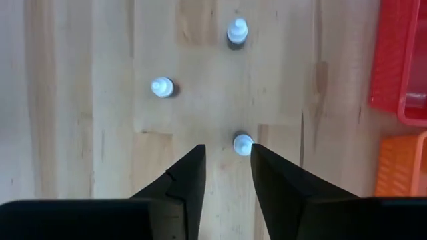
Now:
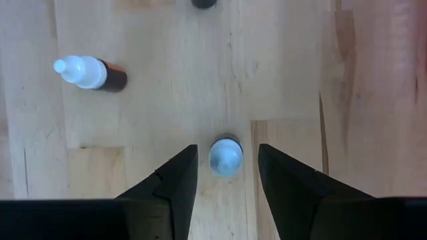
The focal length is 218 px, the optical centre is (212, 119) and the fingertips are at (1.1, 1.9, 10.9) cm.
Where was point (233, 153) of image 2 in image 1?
[246, 143]
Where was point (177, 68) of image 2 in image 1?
[213, 86]
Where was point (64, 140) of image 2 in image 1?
[132, 126]
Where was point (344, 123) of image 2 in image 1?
[315, 131]
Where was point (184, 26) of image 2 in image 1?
[221, 60]
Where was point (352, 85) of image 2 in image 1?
[322, 108]
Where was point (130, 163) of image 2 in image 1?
[176, 146]
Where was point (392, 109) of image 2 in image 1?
[344, 126]
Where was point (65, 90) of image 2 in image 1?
[137, 94]
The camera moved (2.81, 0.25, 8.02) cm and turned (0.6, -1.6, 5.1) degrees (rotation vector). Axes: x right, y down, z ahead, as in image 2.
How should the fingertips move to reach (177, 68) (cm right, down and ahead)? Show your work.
Same point in image 1: (213, 86)
Lens distortion: small
Corrected for the turn = (213, 86) rotated by (-0.6, 1.6, -5.1) degrees = (216, 88)
Shift in x = 216 - 177 = 39 px
Pixels from centre = 216 - 212 = 4 px
Depth = (focal length * move right - pixels from centre * move ahead) / shift = (218 * 2.81 - 4 * 8.02) / 39 = (612.58 - 32.08) / 39 = 580.5 / 39 = 14.9 cm
Right of the camera = (x - centre x) * depth / focal length = (177 - 212) * 14.9 / 218 = -2.4 cm
Down from the camera = (y - centre y) * depth / focal length = (68 - 119) * 14.9 / 218 = -3.5 cm
Offset = (right, down, depth) - fingertips = (-2.4, -3.5, 14.9) - (1.1, 1.9, 10.9) = (-3.5, -5.4, 4.0) cm
If I closed now, would that point be between the fingertips? no
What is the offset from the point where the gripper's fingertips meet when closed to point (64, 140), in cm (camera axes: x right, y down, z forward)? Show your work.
Same point in image 1: (132, 126)
Lens distortion: small
Corrected for the turn = (132, 126) rotated by (-0.6, 1.6, -5.1) degrees = (140, 135)
Shift in x = 140 - 64 = 76 px
Pixels from centre = 140 - 212 = -72 px
Depth = (focal length * move right - pixels from centre * move ahead) / shift = (218 * 2.81 - (-72) * 8.02) / 76 = (612.58 - (-577.44)) / 76 = 1190.02 / 76 = 15.7 cm
Right of the camera = (x - centre x) * depth / focal length = (64 - 212) * 15.7 / 218 = -10.7 cm
Down from the camera = (y - centre y) * depth / focal length = (140 - 119) * 15.7 / 218 = 1.5 cm
Offset = (right, down, depth) - fingertips = (-10.7, 1.5, 15.7) - (1.1, 1.9, 10.9) = (-11.8, -0.4, 4.8) cm
If I closed now, would that point be between the fingertips? no
